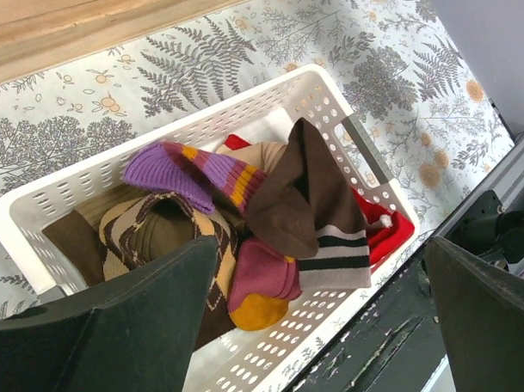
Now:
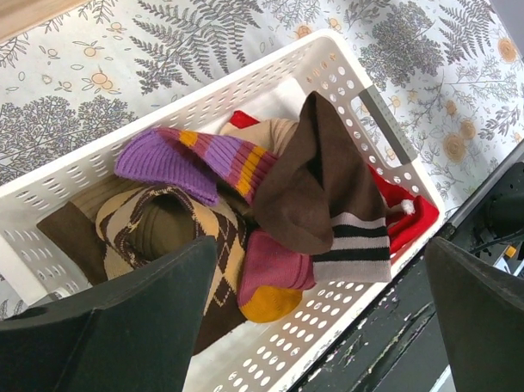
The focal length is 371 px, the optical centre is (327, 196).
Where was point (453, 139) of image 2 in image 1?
[428, 168]
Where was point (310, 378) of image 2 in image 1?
[294, 389]
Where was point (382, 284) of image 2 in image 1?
[363, 291]
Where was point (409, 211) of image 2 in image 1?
[387, 224]
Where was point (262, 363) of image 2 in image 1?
[250, 366]
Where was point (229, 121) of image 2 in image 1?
[224, 143]
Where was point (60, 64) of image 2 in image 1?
[74, 89]
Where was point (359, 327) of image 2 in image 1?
[342, 339]
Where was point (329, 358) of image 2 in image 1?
[314, 369]
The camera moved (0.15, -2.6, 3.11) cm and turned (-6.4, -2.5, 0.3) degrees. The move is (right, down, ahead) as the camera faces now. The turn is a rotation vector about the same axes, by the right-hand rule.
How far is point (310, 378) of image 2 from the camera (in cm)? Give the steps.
In image 1: (294, 389)
Lens distortion: small
Corrected for the turn = (294, 389) rotated by (6.4, 2.5, -0.3) degrees = (312, 339)
Parallax in y = 339 - 378 = -39 px
Pixels from centre = 339 - 196 = 143 px
Depth = (focal length * move down - pixels from centre * move ahead) / parallax = (371 * (-2.6) - 143 * 3.11) / (-39) = (-964.6 - 444.73) / (-39) = -1409.33 / (-39) = 36.1 cm
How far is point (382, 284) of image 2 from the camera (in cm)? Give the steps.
In image 1: (363, 291)
Lens distortion: small
Corrected for the turn = (363, 291) rotated by (6.4, 2.5, -0.3) degrees = (379, 248)
Parallax in y = 248 - 284 = -36 px
Pixels from centre = 248 - 196 = 52 px
Depth = (focal length * move down - pixels from centre * move ahead) / parallax = (371 * (-2.6) - 52 * 3.11) / (-36) = (-964.6 - 161.72) / (-36) = -1126.32 / (-36) = 31.3 cm
